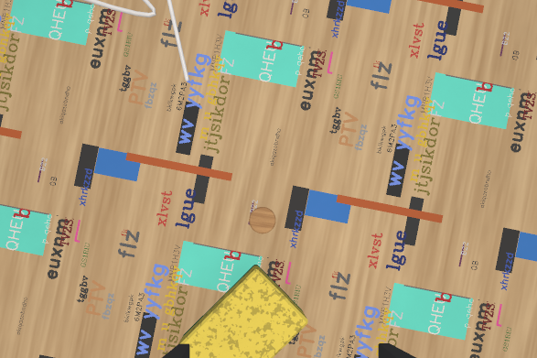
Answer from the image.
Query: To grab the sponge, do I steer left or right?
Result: Left.
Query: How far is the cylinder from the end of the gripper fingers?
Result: 12.5 cm.
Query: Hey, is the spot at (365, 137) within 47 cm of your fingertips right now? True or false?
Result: True.
